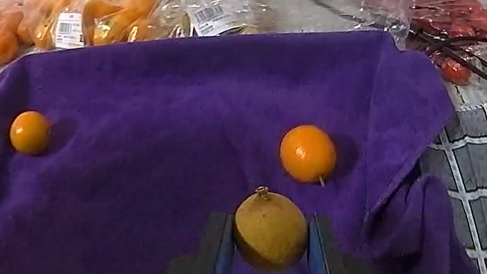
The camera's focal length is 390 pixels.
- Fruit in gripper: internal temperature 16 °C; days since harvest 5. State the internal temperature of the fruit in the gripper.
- The internal temperature of the fruit in the gripper is 16 °C.
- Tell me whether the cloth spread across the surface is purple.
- Yes, the cloth is purple.
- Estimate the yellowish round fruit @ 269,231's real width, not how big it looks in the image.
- around 2.4 cm
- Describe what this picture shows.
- A gripper is around a yellowish-brown fruit over a purple cloth with two round orange fruits on it, while bagged orange items and some red items sit in the background.
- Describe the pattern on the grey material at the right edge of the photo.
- It has pale crossing lines that form a grid-like pattern.
